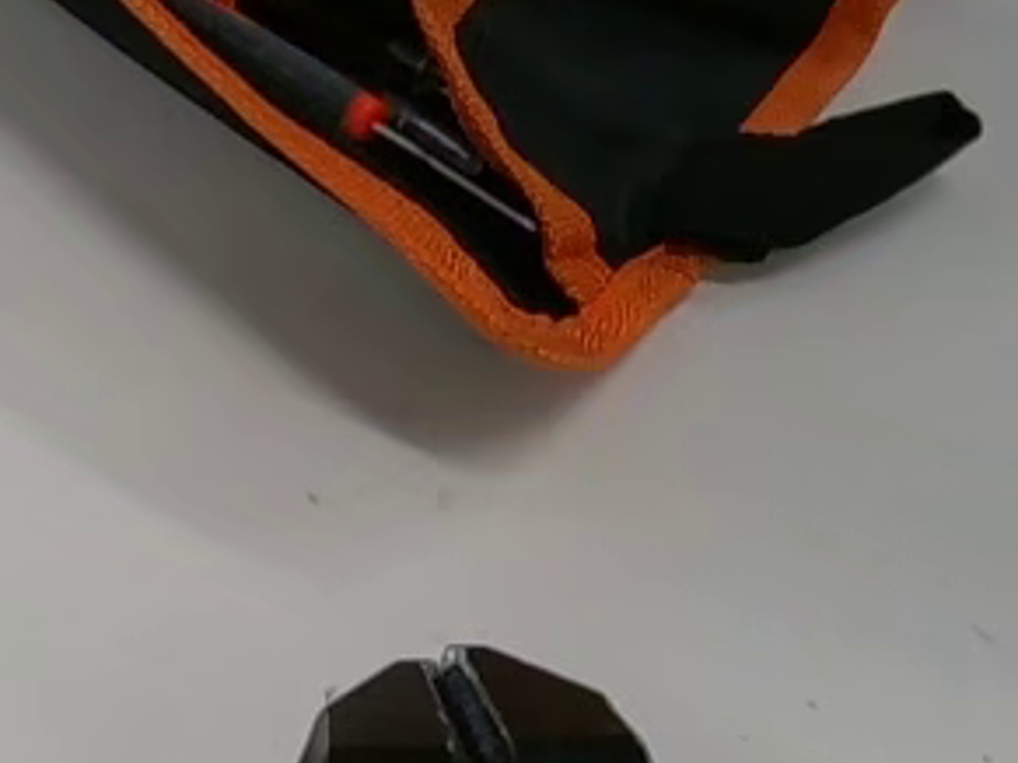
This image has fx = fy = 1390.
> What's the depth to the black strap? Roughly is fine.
21 cm
